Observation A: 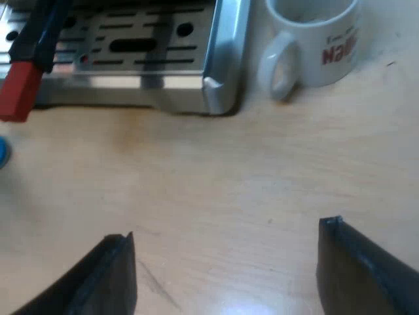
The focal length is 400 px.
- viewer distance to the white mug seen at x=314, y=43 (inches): 13.8
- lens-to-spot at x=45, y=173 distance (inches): 18.3
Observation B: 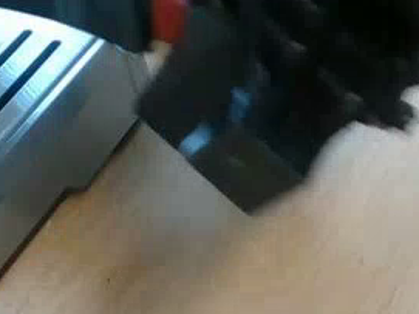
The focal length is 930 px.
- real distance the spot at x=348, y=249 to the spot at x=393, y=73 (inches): 8.3
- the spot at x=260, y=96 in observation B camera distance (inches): 8.5
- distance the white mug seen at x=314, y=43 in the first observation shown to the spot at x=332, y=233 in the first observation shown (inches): 11.1
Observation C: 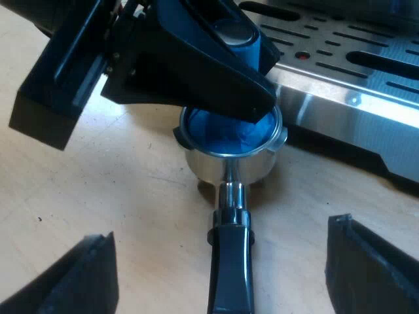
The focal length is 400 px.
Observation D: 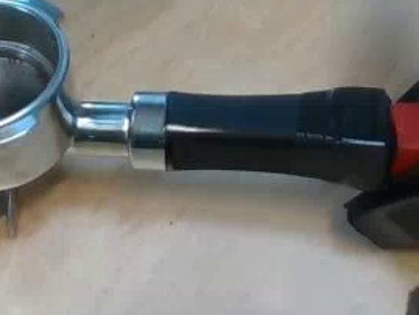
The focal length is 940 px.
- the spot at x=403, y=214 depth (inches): 12.1
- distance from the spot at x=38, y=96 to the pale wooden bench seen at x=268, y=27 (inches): 5.0
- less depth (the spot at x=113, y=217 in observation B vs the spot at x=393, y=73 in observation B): spot at x=393, y=73 in observation B
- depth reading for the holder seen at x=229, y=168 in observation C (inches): 8.8
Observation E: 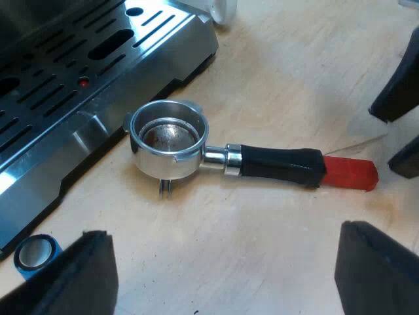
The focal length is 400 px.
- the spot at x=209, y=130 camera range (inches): 15.2
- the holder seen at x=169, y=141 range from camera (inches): 12.5
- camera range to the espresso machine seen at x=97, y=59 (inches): 14.7
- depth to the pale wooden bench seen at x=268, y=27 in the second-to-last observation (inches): 15.8
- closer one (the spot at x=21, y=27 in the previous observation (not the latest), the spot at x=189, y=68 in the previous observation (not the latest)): spot at x=21, y=27 in the previous observation (not the latest)
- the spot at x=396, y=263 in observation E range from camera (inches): 3.5
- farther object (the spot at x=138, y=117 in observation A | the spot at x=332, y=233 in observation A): spot at x=138, y=117 in observation A
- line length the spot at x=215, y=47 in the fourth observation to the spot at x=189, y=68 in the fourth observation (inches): 0.7
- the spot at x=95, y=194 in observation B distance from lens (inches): 17.4
